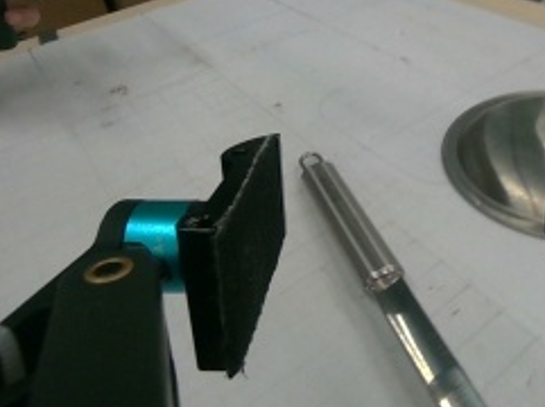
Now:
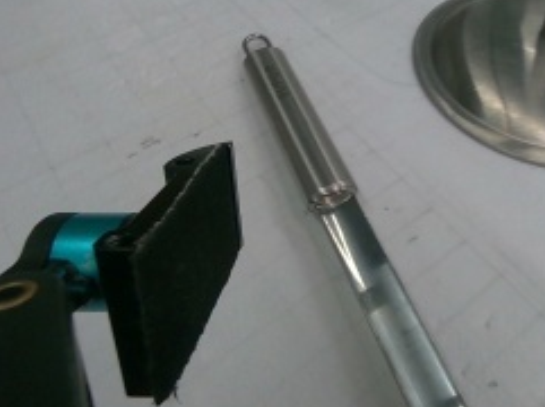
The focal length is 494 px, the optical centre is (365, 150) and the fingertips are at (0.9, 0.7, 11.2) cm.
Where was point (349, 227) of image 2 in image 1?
[399, 302]
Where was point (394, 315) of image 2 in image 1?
[444, 374]
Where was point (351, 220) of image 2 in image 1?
[401, 297]
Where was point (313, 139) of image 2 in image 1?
[363, 232]
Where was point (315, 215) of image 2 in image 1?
[370, 297]
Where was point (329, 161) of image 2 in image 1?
[378, 249]
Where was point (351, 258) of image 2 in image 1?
[403, 328]
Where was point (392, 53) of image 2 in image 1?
[424, 158]
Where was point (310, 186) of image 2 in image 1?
[364, 272]
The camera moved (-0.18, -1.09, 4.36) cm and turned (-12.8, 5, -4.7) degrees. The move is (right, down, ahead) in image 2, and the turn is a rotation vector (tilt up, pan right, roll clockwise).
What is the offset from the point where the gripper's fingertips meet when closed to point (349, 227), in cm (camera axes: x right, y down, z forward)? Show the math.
In image 1: (399, 302)
Lens distortion: small
Without the rotation = (399, 302) rotated by (12.8, -5, 4.7) degrees = (348, 188)
Disparity in y = 188 - 227 = -39 px
Pixels from centre = 188 - 150 = 38 px
Depth = (focal length × move down - pixels from centre × move ahead) / disparity = (494 × (-1.09) - 38 × 4.36) / (-39) = (-538.46 - 165.68) / (-39) = -704.14 / (-39) = 18.1 cm
Right of the camera = (x - centre x) × depth / focal length = (349 - 365) × 18.1 / 494 = -0.6 cm
Down from the camera = (y - centre y) × depth / focal length = (227 - 150) × 18.1 / 494 = 2.8 cm
From the fingertips = (right, down, depth) - fingertips = (-0.6, 2.8, 18.1) - (0.9, 0.7, 11.2) = (-1.5, 2.1, 6.9) cm
Between the fingers? no
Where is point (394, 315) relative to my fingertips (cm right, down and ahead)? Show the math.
In image 1: (444, 374)
Lens distortion: small
Without the rotation = (444, 374) rotated by (12.8, -5, 4.7) degrees = (383, 254)
Disparity in y = 254 - 315 = -61 px
Pixels from centre = 254 - 150 = 104 px
Depth = (focal length × move down - pixels from centre × move ahead) / disparity = (494 × (-1.09) - 104 × 4.36) / (-61) = (-538.46 - 453.44) / (-61) = -991.9 / (-61) = 16.3 cm
Right of the camera = (x - centre x) × depth / focal length = (394 - 365) × 16.3 / 494 = 1.0 cm
Down from the camera = (y - centre y) × depth / focal length = (315 - 150) × 16.3 / 494 = 5.4 cm
From the fingertips = (right, down, depth) - fingertips = (1.0, 5.4, 16.3) - (0.9, 0.7, 11.2) = (0.1, 4.7, 5.1) cm
Between the fingers? no
